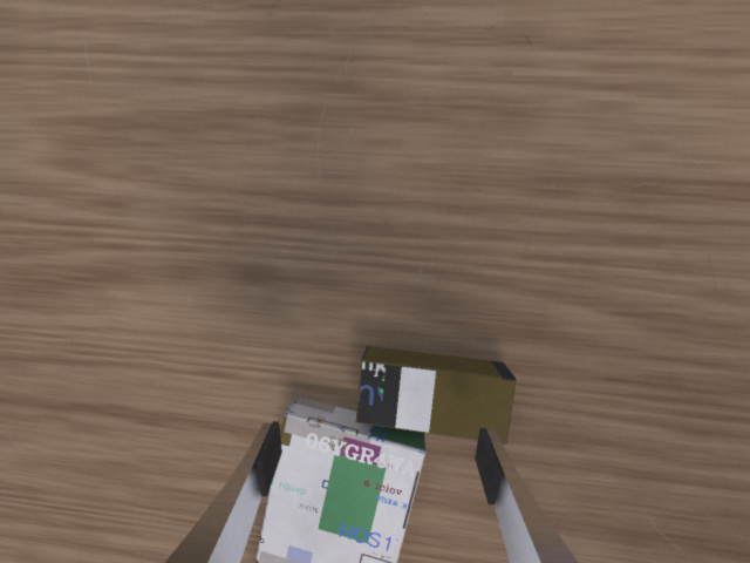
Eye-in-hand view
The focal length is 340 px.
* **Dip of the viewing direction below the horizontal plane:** 81 deg
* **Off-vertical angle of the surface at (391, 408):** 90 deg
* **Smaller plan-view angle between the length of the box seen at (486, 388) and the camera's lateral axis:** 5 deg
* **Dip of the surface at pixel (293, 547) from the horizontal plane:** 0 deg
